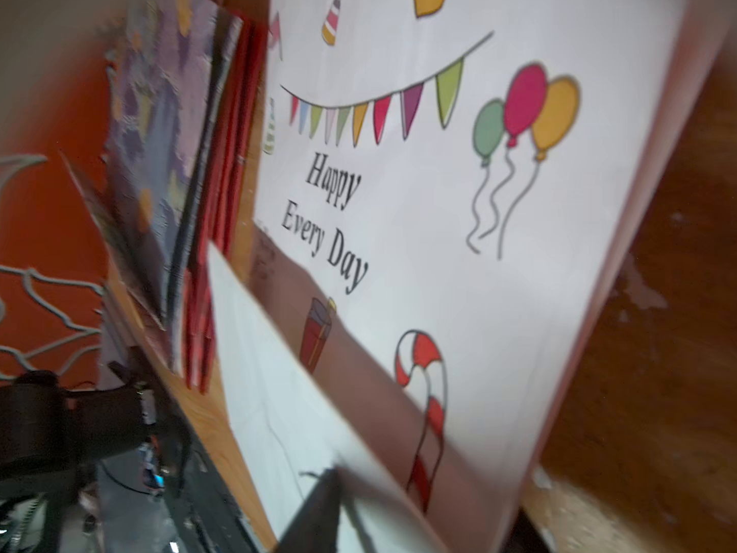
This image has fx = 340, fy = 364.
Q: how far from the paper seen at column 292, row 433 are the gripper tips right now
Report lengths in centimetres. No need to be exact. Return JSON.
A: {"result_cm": 4}
